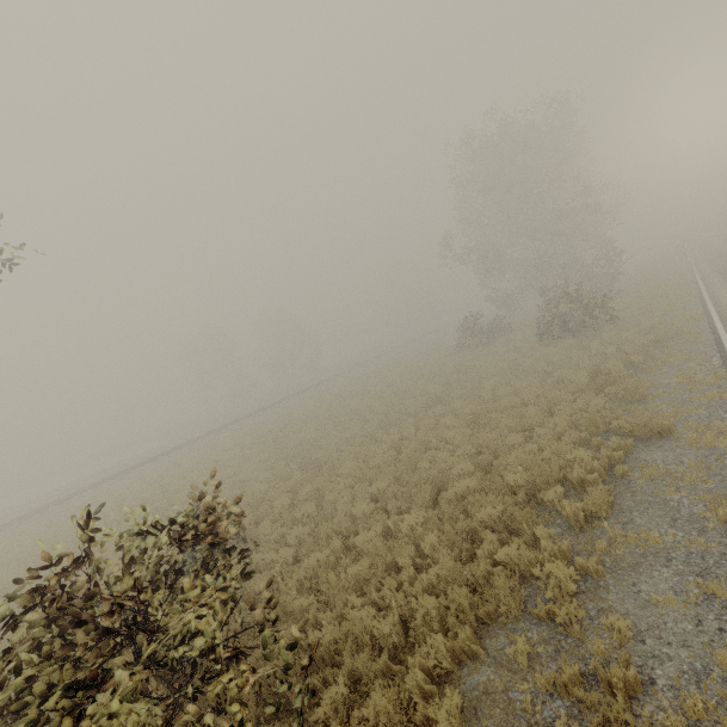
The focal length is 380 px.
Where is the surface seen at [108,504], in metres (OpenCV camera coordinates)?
(-14.46, 8.01, 21.70)

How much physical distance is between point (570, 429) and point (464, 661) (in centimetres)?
704

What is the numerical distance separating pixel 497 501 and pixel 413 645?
3.28 m

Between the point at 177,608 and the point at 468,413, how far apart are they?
39.9ft

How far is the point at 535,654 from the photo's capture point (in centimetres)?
488

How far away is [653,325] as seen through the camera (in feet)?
59.9

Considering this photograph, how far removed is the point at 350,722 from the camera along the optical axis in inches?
182

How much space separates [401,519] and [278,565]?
308 cm

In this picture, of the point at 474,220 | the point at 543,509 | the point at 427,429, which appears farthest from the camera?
the point at 474,220

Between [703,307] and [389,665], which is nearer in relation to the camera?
[389,665]

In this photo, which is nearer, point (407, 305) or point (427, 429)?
point (427, 429)

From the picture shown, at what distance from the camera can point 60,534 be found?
776 inches

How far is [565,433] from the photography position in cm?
1017

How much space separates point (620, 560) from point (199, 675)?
6068 millimetres

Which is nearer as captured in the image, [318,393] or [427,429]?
[427,429]

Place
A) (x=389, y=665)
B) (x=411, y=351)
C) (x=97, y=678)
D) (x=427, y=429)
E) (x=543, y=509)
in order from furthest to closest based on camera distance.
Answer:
(x=411, y=351), (x=427, y=429), (x=543, y=509), (x=389, y=665), (x=97, y=678)

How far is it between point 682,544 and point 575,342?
1634cm

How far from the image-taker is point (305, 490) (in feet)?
42.0

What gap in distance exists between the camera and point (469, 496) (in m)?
8.75

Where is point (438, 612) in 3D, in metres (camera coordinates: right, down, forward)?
(1.18, 3.94, 6.01)

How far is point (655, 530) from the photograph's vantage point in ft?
20.2
